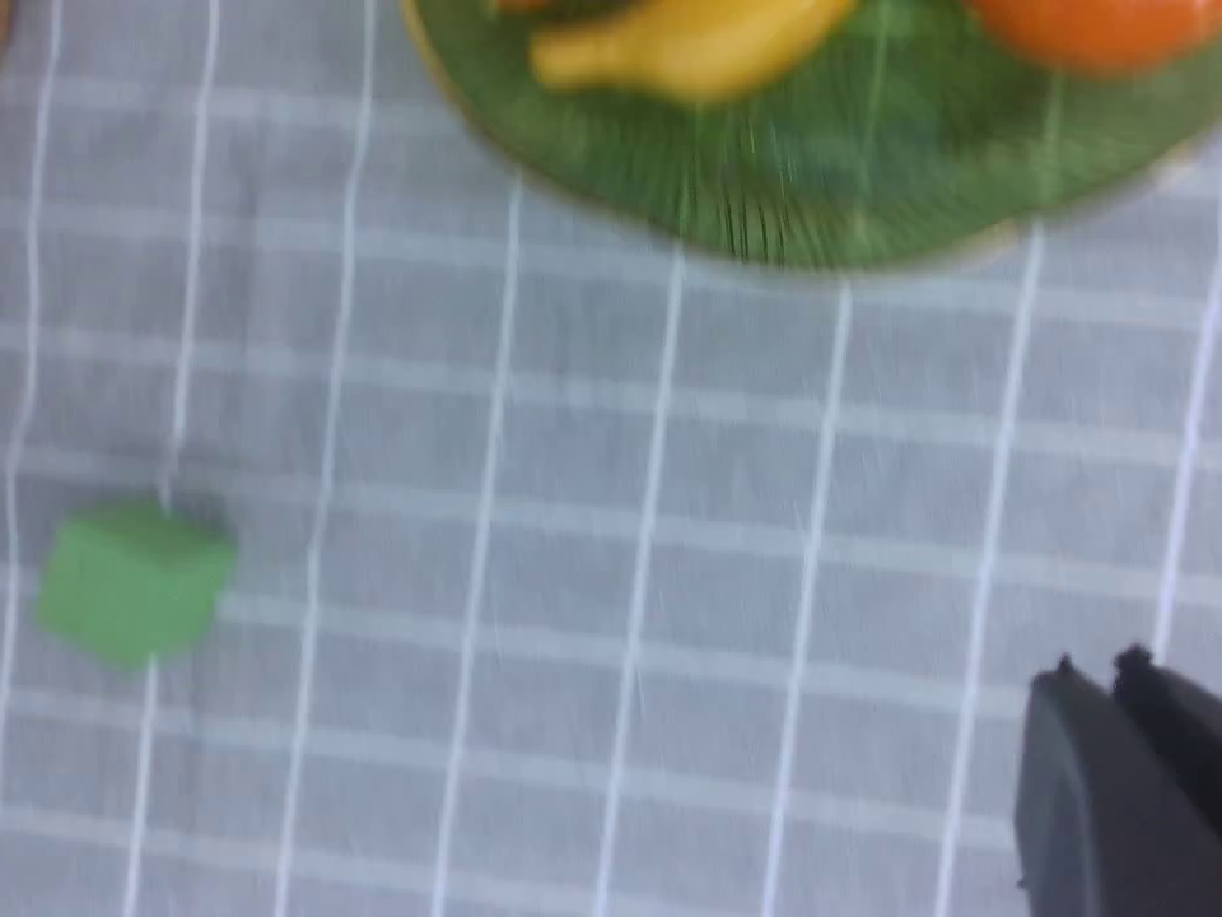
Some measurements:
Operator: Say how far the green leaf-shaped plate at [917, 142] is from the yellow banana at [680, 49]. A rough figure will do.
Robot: 6 centimetres
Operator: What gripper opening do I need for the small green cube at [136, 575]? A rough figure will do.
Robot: 5 centimetres
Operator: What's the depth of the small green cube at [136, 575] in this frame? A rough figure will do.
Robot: 31 centimetres
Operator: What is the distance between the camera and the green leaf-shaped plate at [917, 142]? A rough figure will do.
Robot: 29 centimetres
